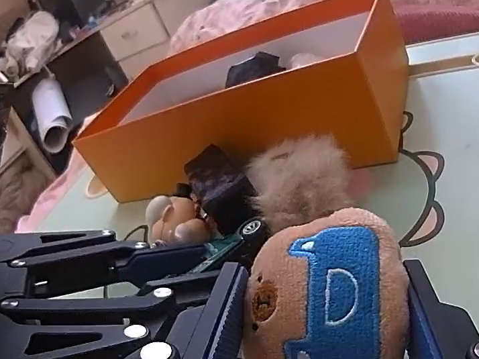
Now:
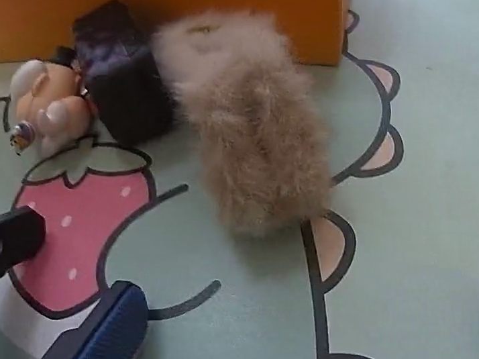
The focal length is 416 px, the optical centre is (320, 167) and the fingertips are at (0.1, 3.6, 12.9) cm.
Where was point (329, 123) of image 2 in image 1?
[374, 209]
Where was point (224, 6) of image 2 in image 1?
[295, 135]
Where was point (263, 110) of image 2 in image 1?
[310, 208]
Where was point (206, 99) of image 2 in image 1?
[273, 205]
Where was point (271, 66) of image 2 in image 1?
[313, 176]
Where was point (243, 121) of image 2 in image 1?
[298, 217]
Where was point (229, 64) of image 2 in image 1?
[287, 178]
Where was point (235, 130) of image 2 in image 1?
[292, 224]
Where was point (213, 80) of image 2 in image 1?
[276, 191]
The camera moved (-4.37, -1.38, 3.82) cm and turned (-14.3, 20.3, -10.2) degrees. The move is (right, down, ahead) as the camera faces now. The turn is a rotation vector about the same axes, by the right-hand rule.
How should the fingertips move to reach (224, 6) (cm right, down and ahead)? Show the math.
In image 1: (295, 135)
Lens distortion: too large to triangulate
Depth by eye ≈ 16.5 cm
Right of the camera ≈ -4.1 cm
Down from the camera ≈ -6.9 cm
Offset = (right, down, depth) − fingertips = (-4.1, -6.9, 16.5) − (0.1, 3.6, 12.9) = (-4.2, -10.5, 3.6) cm
Is that point where the fingertips would close? no
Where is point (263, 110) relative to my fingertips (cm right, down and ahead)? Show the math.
In image 1: (310, 208)
Lens distortion: small
Without the rotation = (310, 208) rotated by (14.3, -20.3, 10.2) degrees = (156, 85)
Shift in x = 156 − 263 = -107 px
Pixels from centre = 156 − 320 = -164 px
Depth = (focal length × move right − pixels from centre × move ahead) / shift = (416 × (-4.37) − (-164) × 3.82) / (-107) = (-1817.92 − (-626.48)) / (-107) = -1191.44 / (-107) = 11.1 cm
Right of the camera = (x − centre x) × depth / focal length = (263 − 320) × 11.1 / 416 = -1.5 cm
Down from the camera = (y − centre y) × depth / focal length = (110 − 167) × 11.1 / 416 = -1.5 cm
Offset = (right, down, depth) − fingertips = (-1.5, -1.5, 11.1) − (0.1, 3.6, 12.9) = (-1.6, -5.1, -1.8) cm
Is that point where the fingertips would close? no
